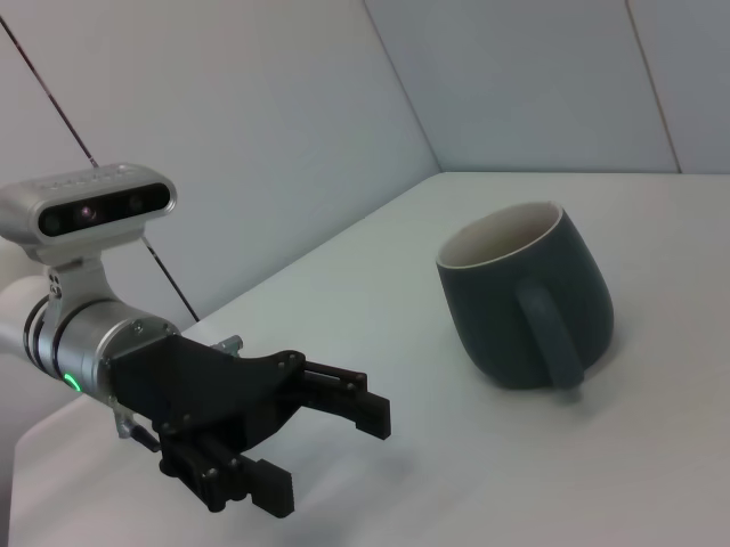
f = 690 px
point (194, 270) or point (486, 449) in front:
Point (486, 449).
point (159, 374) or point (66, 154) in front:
Point (159, 374).
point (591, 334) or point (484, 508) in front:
Point (484, 508).
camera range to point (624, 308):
45.4 centimeters.
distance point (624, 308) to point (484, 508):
17.8 centimeters.
